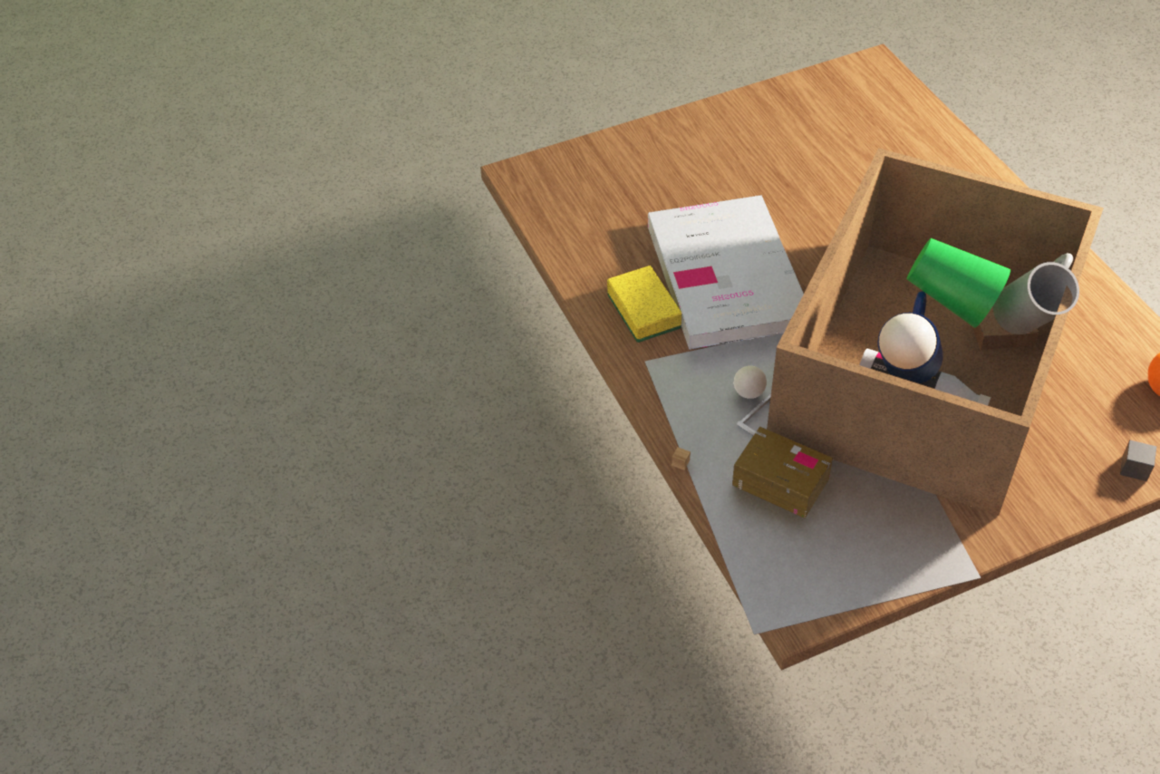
How far back from the lens is the ball at x=907, y=341 (meters)? Answer in JSON.
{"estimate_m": 1.63}
How far back from the lens is the mug at x=1045, y=292 (meters)? Answer in JSON.
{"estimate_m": 1.73}
How far back from the lens is the book at x=726, y=270 (meters)? Answer in JSON.
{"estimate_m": 1.91}
How far back from the lens is the spot at x=881, y=305 (meters)? Answer in JSON.
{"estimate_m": 1.89}
How far back from the lens is the spot at x=740, y=575 (meters)? Answer in JSON.
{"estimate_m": 1.62}
